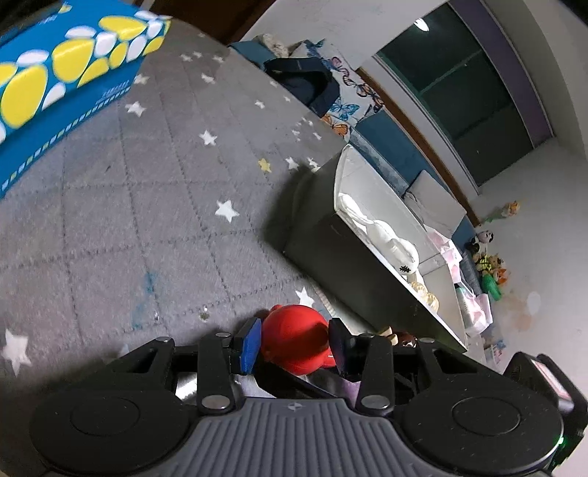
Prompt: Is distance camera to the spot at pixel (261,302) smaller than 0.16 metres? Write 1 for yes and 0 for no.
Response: 0

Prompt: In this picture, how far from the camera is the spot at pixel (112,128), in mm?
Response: about 181 millimetres

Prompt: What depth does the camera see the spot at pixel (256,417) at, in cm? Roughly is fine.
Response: about 5 centimetres

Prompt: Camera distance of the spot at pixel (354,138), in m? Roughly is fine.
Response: about 1.77 metres

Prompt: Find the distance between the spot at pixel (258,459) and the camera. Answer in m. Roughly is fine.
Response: about 0.04 metres

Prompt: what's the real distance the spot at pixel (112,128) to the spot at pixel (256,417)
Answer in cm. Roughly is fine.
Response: about 25 centimetres

